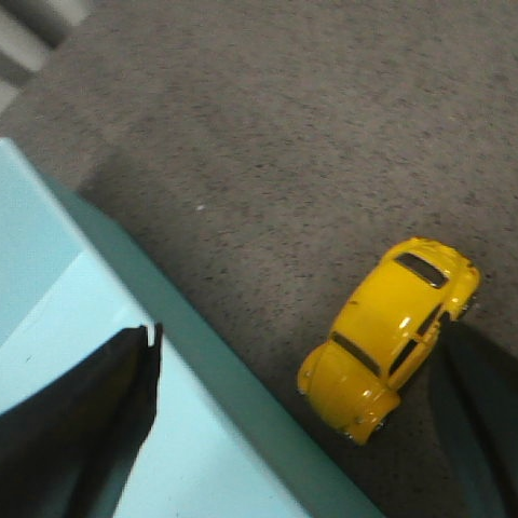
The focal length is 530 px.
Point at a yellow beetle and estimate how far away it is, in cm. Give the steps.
Position in the image: (423, 285)
Edges: (324, 420), (448, 247)
Size in the image = √((448 − 324)² + (420 − 247)²) = 213 px
Real size ≈ 10.1 cm
Depth = focal length × real size ÷ size in the image = 530 × 10.1 ÷ 213 = 25.1 cm
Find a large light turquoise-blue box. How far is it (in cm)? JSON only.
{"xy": [44, 277], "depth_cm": 37.6}
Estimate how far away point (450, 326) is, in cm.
10.7
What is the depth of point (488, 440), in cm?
8.7
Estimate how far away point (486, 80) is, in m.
0.312
